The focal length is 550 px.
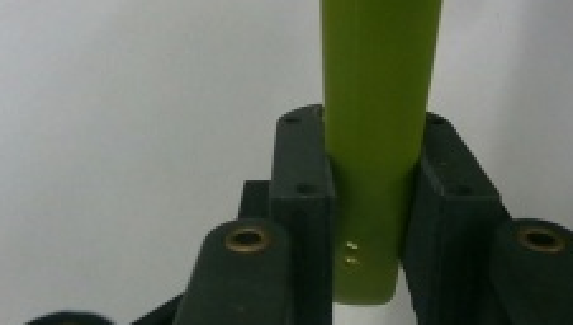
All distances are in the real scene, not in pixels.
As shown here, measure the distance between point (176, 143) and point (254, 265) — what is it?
0.457ft

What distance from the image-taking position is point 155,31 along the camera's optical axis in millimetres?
233

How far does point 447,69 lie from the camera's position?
0.217 metres

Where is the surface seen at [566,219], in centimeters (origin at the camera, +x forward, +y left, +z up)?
(18.1, -9.3, -1.9)

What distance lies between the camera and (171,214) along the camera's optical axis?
0.187 metres

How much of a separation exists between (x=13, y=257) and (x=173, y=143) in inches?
2.44

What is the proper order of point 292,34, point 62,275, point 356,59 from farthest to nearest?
point 292,34
point 62,275
point 356,59

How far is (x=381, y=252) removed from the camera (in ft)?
0.319

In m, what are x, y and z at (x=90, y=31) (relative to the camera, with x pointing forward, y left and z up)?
(0.234, 0.083, 0.056)

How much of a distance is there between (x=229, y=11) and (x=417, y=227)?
0.175 metres

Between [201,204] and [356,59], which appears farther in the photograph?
[201,204]

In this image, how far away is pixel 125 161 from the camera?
0.651 feet

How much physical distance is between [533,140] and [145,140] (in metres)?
0.142

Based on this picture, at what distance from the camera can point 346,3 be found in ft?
0.232

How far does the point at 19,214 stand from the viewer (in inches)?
7.42

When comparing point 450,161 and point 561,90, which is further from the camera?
point 561,90

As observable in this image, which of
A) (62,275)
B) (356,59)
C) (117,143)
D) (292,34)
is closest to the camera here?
(356,59)

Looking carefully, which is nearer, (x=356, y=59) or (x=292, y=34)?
(x=356, y=59)

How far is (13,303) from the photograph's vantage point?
173 millimetres

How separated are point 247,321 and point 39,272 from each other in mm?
139

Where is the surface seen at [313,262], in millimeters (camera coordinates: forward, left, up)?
(80, -4, -14)

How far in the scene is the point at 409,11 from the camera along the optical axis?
0.070 m
